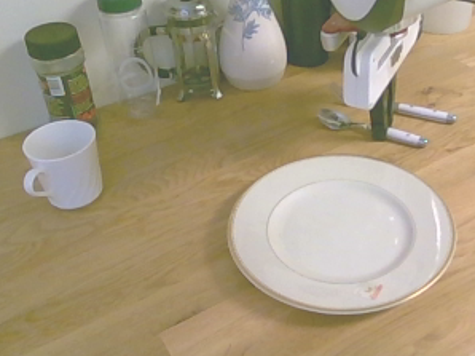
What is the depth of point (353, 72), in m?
0.726
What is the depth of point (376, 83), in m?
0.758
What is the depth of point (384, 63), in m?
0.770
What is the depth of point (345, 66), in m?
0.734
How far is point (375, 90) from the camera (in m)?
0.757
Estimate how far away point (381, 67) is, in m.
0.763
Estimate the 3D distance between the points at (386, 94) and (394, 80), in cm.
3.2
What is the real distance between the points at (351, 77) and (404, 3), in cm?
15.4
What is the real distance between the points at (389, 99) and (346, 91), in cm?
12.6
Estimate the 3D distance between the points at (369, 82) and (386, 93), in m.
0.101
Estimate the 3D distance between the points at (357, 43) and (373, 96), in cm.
7.4
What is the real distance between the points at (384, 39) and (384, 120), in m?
0.137
